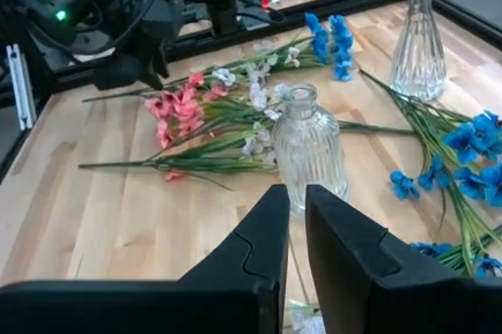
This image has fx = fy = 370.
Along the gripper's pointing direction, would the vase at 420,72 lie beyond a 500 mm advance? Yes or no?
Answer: no
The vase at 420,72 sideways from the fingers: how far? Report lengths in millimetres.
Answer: right: 159 mm
